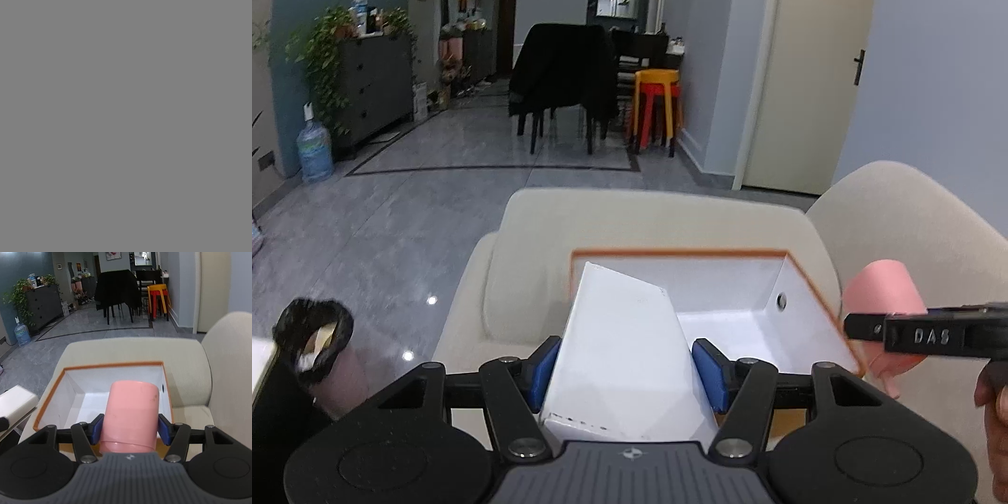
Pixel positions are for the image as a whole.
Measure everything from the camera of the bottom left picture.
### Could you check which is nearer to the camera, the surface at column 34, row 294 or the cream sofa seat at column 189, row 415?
cream sofa seat at column 189, row 415

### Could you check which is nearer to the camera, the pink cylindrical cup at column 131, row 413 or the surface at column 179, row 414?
pink cylindrical cup at column 131, row 413

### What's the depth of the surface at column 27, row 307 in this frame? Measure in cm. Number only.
194.2

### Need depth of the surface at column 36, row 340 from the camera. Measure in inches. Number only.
85.1

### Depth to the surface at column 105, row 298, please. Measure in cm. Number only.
185.3

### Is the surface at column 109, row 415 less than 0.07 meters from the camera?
no

